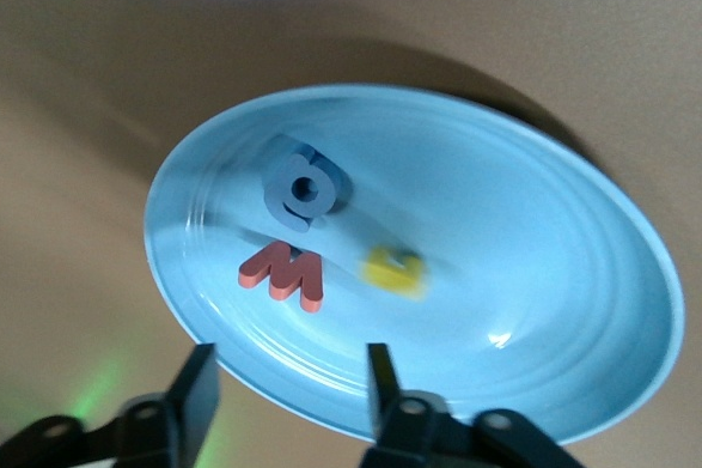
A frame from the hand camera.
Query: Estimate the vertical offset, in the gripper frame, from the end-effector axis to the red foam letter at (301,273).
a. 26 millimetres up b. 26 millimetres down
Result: a.
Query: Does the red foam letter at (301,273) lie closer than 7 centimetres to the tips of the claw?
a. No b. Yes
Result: b.
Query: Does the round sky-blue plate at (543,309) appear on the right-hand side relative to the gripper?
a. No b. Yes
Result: b.
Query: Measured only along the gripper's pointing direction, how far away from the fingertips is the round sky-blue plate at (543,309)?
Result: 15 millimetres
